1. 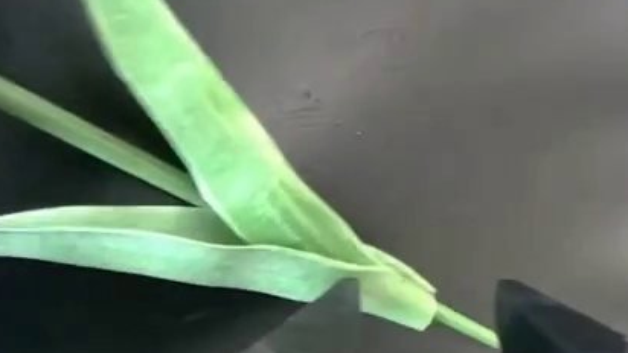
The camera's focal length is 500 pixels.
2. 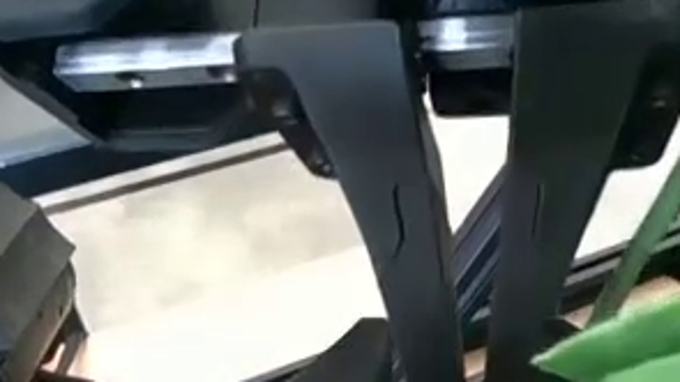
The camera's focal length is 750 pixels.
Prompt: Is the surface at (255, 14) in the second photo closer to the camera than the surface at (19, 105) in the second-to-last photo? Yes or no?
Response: no

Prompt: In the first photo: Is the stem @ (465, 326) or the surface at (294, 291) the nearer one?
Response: the surface at (294, 291)

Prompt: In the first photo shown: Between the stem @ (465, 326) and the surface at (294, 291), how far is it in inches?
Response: 2.5 inches

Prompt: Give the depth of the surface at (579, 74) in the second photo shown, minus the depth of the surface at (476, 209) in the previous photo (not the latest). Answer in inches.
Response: -1.0 inches

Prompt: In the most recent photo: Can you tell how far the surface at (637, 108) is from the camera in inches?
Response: 4.9 inches

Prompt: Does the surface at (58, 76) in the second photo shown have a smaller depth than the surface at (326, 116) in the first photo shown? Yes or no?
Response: no

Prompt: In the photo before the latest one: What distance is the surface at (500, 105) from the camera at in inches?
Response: 5.5 inches

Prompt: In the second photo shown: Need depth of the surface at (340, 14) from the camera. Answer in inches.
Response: 4.9 inches

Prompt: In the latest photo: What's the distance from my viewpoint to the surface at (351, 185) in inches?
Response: 4.8 inches

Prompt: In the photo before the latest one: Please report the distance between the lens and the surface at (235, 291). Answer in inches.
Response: 4.1 inches

